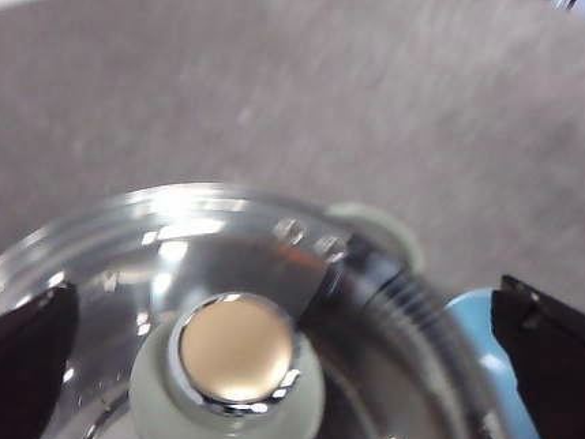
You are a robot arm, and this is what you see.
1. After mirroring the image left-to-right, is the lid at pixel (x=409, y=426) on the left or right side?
left
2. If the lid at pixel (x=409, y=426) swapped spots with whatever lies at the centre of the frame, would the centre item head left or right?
right
